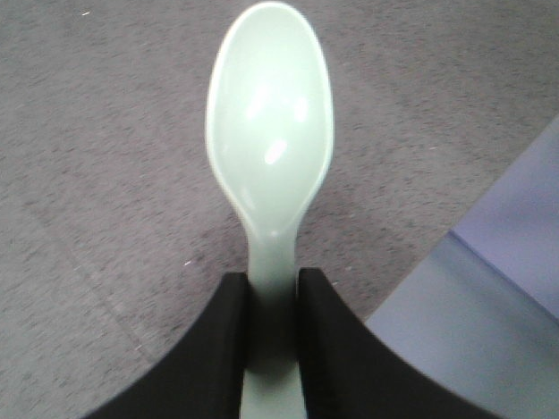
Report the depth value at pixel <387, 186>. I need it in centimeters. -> 45.0 cm
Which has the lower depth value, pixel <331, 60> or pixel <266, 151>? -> pixel <266, 151>
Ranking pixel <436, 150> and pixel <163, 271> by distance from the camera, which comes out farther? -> pixel <436, 150>
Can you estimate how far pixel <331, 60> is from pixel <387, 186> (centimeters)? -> 16.7 cm
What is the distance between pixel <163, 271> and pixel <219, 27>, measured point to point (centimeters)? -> 29.7 cm
